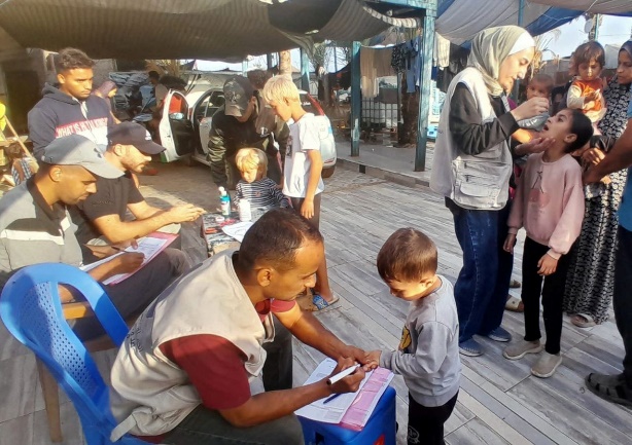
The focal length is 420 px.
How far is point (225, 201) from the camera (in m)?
3.088
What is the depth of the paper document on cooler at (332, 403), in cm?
146.4
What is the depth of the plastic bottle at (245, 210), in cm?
290.2
